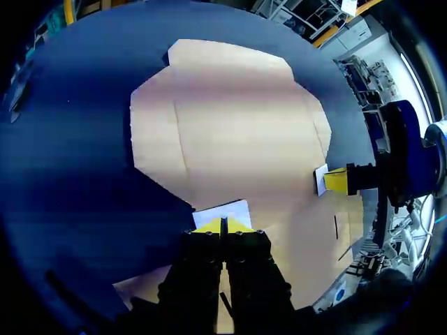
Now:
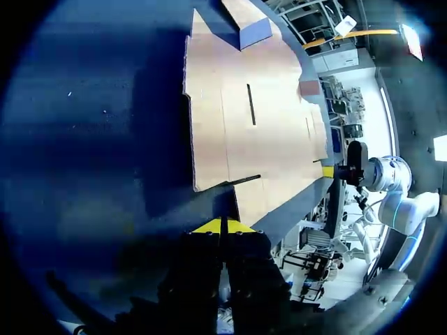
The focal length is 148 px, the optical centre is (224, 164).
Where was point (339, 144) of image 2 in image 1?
[380, 129]
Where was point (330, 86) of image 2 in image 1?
[355, 67]
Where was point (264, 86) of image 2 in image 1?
hidden
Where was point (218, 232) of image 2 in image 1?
on the gripper
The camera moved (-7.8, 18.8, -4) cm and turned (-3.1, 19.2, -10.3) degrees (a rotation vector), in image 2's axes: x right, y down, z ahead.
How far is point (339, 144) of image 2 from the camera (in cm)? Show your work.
Same point in image 1: (380, 129)
Lens distortion: too large to triangulate
Depth: about 323.6 cm
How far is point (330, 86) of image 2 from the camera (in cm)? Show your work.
Same point in image 1: (355, 67)
Lens distortion: too large to triangulate
Depth: about 307.0 cm
